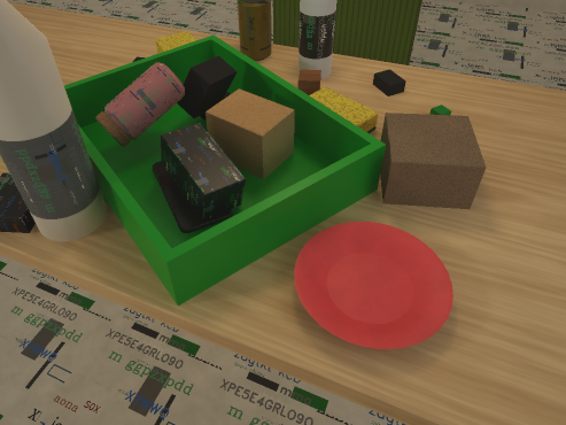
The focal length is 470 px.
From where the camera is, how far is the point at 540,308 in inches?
19.99

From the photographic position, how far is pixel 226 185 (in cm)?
54.8

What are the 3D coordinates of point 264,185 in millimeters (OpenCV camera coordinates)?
(-27, -38, 630)

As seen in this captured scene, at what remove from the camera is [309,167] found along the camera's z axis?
0.657 m

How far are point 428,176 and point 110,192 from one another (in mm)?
381

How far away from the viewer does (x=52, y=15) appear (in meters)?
1.046

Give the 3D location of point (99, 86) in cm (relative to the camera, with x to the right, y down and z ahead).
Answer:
(-29.0, -19.9, 70.2)

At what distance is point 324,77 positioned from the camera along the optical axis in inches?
32.71

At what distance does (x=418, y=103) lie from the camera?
2.535 ft

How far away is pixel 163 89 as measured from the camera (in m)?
0.621

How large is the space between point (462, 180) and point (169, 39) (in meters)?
0.593

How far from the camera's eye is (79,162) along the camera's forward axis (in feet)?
1.678

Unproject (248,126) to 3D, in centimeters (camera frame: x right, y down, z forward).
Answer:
(-4.7, -11.2, 59.7)

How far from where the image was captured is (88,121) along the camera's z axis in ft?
2.378
